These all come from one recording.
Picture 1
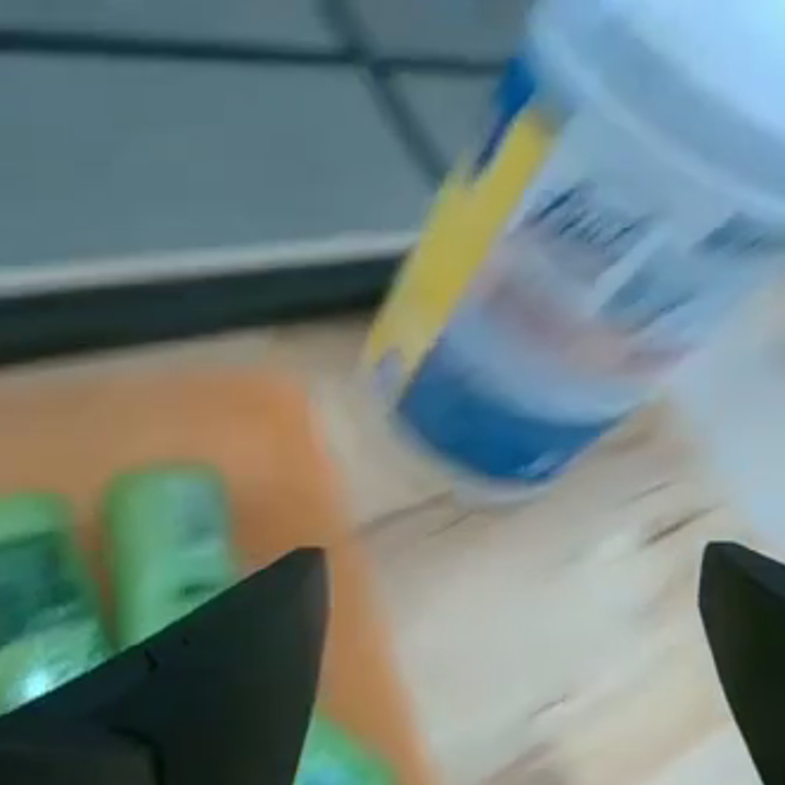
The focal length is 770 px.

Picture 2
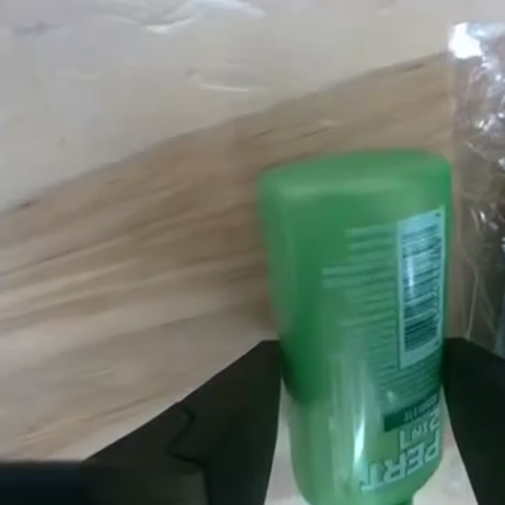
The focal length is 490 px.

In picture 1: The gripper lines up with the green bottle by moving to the left.
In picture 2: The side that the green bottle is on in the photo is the right.
